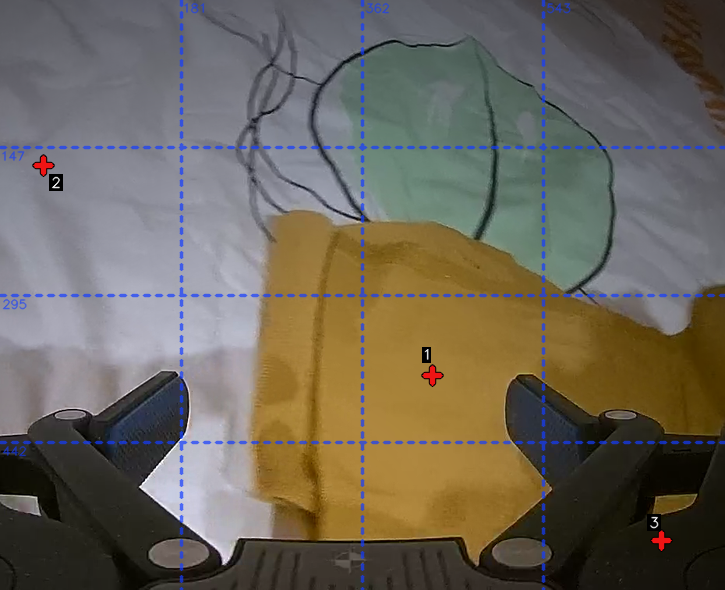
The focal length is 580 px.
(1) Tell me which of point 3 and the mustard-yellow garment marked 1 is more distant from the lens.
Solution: the mustard-yellow garment marked 1
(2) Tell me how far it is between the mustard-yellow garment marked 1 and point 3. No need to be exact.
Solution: 183 millimeters
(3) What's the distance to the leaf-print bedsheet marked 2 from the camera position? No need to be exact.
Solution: 223 millimeters
